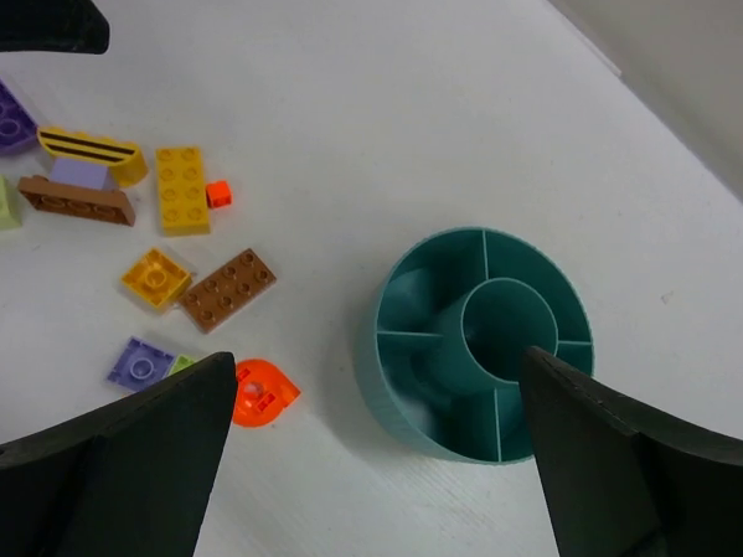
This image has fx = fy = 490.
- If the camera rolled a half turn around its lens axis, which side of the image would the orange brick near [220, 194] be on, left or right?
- Right
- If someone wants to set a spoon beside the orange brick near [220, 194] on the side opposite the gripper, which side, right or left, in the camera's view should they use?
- Left
